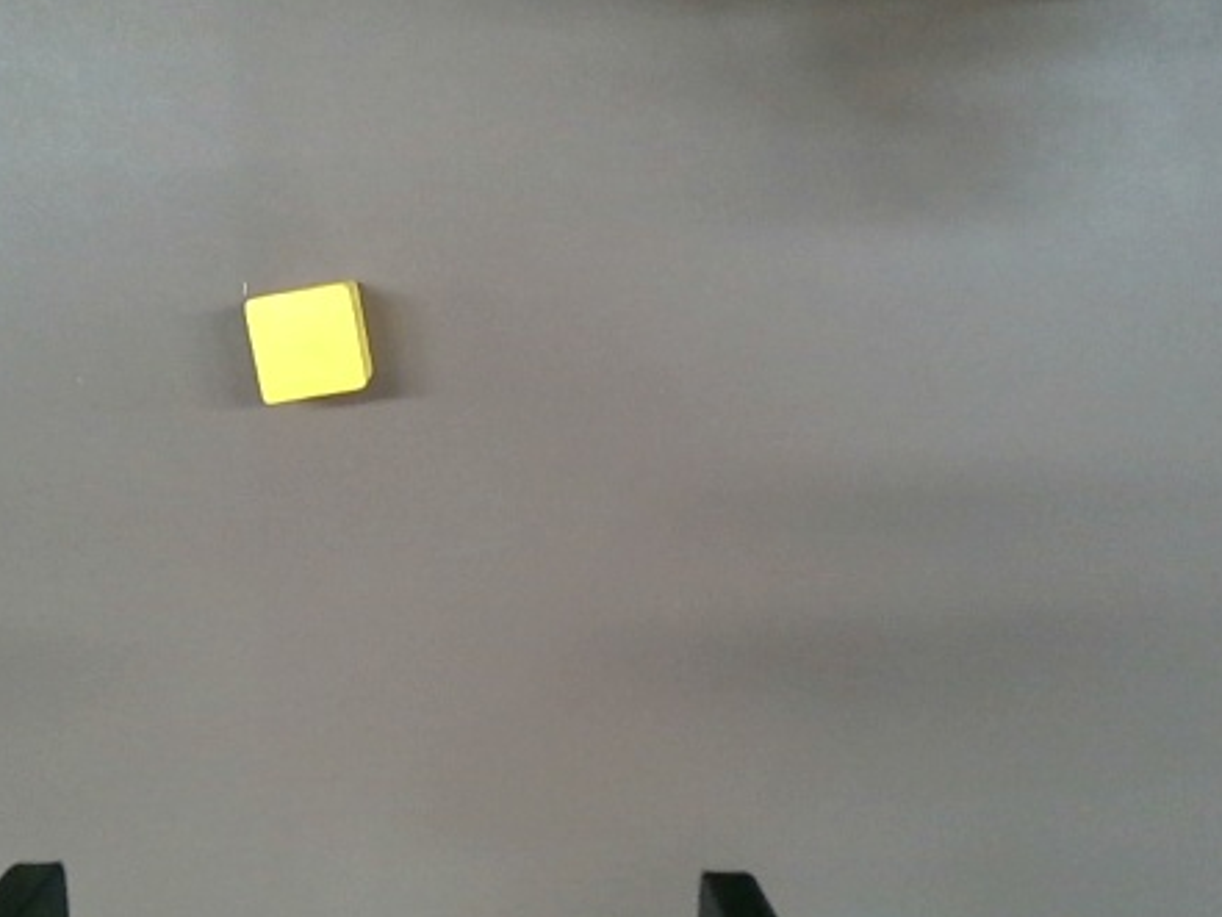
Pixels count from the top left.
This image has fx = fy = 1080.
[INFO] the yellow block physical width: 0.05 meters.
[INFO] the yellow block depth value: 0.49 meters.
